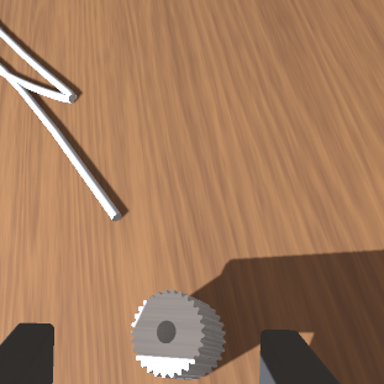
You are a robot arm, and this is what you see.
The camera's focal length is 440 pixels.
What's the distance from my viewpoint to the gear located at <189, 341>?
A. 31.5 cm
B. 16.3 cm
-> B
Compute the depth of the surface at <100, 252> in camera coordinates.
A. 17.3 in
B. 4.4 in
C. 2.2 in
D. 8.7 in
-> D
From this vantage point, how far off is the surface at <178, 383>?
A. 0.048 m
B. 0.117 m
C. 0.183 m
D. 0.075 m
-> C
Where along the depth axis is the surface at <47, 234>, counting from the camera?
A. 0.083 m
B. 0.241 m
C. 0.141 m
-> B
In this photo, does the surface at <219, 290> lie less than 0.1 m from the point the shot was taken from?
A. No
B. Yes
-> A
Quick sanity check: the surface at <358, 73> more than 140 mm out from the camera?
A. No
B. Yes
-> B
